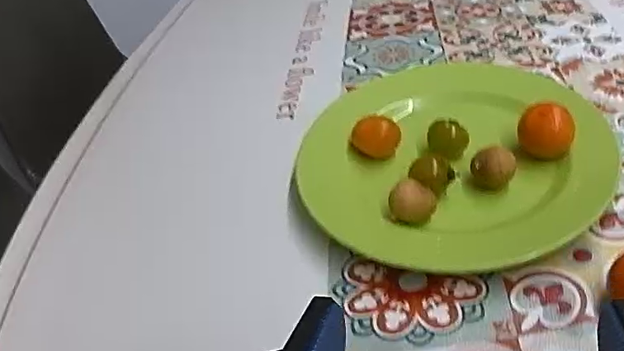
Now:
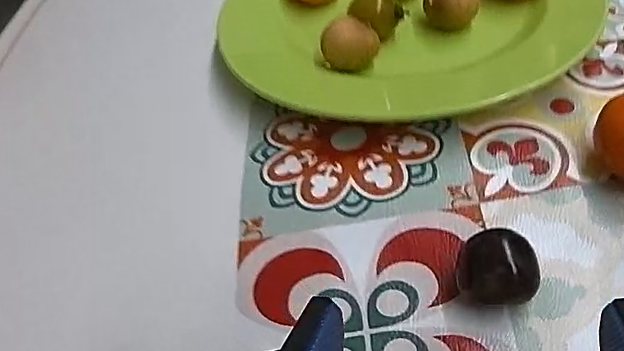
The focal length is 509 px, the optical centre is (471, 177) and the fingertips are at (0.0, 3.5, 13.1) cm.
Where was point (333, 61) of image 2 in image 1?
[398, 216]
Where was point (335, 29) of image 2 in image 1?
[400, 191]
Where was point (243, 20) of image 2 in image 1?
[317, 168]
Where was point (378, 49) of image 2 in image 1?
[435, 207]
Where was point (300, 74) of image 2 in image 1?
[370, 224]
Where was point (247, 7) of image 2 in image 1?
[319, 156]
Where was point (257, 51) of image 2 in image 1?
[331, 199]
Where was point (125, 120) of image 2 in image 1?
[212, 245]
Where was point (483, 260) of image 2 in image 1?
out of view
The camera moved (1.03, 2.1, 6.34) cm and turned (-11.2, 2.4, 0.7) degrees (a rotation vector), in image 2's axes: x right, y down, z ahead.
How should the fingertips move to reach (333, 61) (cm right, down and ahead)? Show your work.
Same point in image 1: (398, 216)
Lens distortion: too large to triangulate
Estimated depth ≈ 23.0 cm
Right of the camera ≈ -6.5 cm
Down from the camera ≈ -5.5 cm
From the fingertips = (right, down, depth) - fingertips = (-6.5, -5.5, 23.0) - (0.0, 3.5, 13.1) = (-6.5, -9.0, 9.9) cm
Between the fingers? no
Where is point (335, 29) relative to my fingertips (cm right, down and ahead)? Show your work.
Same point in image 1: (400, 191)
Lens distortion: too large to triangulate
Estimated depth ≈ 22.5 cm
Right of the camera ≈ -6.4 cm
Down from the camera ≈ -6.9 cm
From the fingertips = (right, down, depth) - fingertips = (-6.4, -6.9, 22.5) - (0.0, 3.5, 13.1) = (-6.4, -10.4, 9.4) cm
Between the fingers? no
